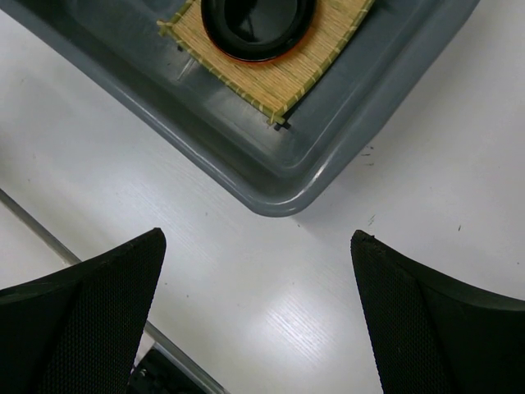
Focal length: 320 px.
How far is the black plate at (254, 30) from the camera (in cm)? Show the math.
Real span ≈ 13.0 cm
Opposite edges: (207, 30), (306, 30)
Span in pixels = 306 − 207 = 99 px
Distance = focal length × real span / span in pixels = 320 × 13.0 / 99 = 42.0 cm
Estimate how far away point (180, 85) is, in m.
0.458
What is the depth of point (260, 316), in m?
0.468
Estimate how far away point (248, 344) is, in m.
0.473
